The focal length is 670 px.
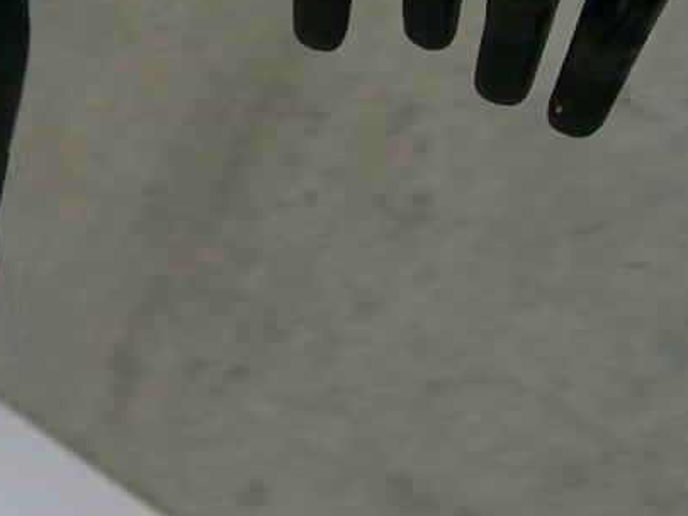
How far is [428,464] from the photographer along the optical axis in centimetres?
62.9

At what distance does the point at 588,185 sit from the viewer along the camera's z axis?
620 mm

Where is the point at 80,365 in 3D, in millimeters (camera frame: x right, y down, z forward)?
(-274, 112, 676)

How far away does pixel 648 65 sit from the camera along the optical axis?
617 mm

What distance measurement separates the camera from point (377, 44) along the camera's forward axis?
2.123 ft

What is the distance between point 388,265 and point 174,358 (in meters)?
0.234

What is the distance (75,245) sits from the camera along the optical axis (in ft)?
2.233

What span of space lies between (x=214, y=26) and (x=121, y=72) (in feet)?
0.354

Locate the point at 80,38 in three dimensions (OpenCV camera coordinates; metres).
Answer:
(-0.274, -0.229, 0.686)

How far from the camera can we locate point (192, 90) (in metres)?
0.669

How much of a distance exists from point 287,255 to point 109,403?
241mm

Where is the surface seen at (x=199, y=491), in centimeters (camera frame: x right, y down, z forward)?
(-14.5, 23.5, 65.5)

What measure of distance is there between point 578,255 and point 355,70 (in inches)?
10.58

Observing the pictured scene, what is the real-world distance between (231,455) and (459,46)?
0.449m

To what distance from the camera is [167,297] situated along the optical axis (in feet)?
2.185

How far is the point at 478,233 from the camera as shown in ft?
2.068

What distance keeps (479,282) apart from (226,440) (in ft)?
0.950

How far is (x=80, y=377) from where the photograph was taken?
675 millimetres
